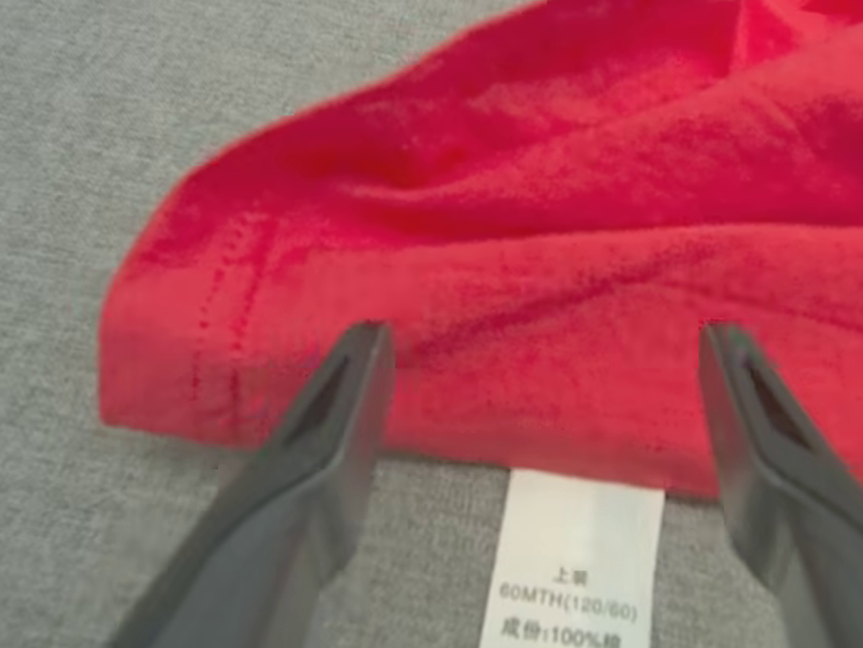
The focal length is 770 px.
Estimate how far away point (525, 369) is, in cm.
12.5
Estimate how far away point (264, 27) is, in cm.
18.9
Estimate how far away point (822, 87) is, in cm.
13.8
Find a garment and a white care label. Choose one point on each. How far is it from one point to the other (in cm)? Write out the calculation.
Garment: pixel (813, 135), depth: about 13.8 cm
White care label: pixel (580, 525), depth: about 12.7 cm
Gap in the image plane: about 8.0 cm
Depth gap = 13.8 - 12.7 = 1.1 cm
Straight-line distance = sqrt(gap in the image plane^2 + depth gap^2) = sqrt(8.0^2 + 1.1^2) = 8.1 cm
